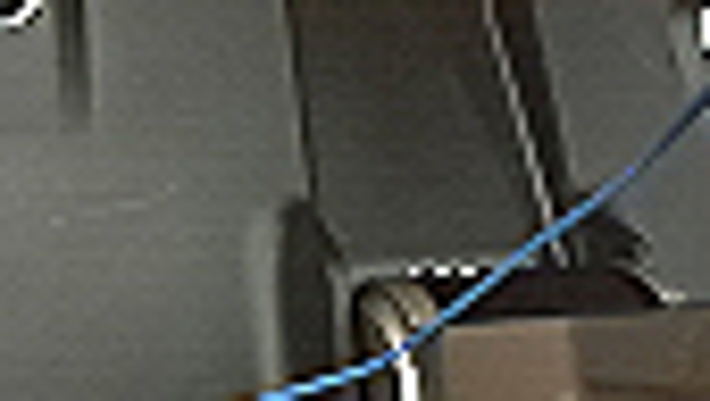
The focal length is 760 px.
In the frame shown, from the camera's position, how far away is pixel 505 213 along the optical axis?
548 millimetres

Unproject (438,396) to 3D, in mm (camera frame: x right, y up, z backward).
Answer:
(37, -88, -337)

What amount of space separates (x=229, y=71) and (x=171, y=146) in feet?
0.20

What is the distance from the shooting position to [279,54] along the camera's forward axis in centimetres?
47.0

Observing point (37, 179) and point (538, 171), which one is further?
point (538, 171)

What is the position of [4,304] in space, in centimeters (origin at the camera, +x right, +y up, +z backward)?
(-18.1, -5.4, -39.1)

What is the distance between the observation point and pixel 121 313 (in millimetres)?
408

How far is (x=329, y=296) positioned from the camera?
0.38 meters

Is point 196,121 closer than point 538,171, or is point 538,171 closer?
point 196,121

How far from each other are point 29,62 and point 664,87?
0.46m

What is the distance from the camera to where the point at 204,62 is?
454mm

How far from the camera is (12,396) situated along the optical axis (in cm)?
38.5

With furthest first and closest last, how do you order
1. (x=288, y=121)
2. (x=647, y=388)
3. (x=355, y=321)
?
1. (x=288, y=121)
2. (x=355, y=321)
3. (x=647, y=388)

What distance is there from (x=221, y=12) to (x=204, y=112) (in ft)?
0.22

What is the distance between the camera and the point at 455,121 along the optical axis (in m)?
0.55

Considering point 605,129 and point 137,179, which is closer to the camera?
point 137,179

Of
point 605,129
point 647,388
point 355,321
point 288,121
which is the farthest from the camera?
point 605,129

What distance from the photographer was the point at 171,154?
433 mm

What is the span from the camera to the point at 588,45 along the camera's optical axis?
576 millimetres

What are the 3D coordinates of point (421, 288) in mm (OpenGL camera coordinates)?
(34, -44, -382)

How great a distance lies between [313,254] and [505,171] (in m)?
0.20

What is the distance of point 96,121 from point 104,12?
0.221 feet

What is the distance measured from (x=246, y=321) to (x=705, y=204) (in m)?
0.36
